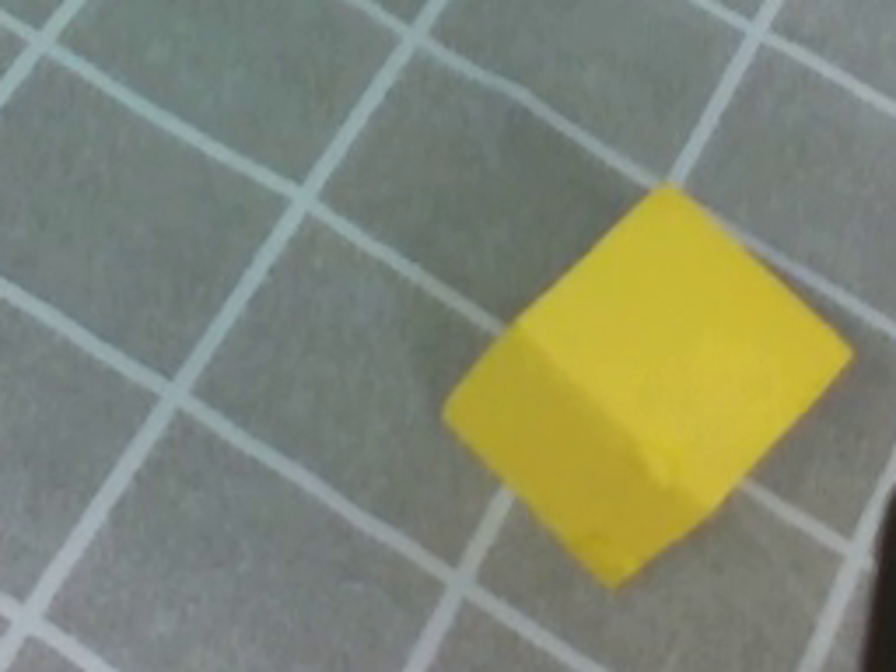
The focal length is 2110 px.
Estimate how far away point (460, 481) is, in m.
0.306
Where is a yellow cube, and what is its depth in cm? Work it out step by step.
Location: (645, 369)
Endpoints: (526, 504), (764, 266)
Span in the image = sqrt((764 - 526)^2 + (504 - 266)^2) = 337 px
Actual span: about 4.8 cm
Depth = focal length * actual span / span in the image = 2110 * 4.8 / 337 = 30.1 cm
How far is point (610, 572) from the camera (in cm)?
29.9
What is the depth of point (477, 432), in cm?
30.4
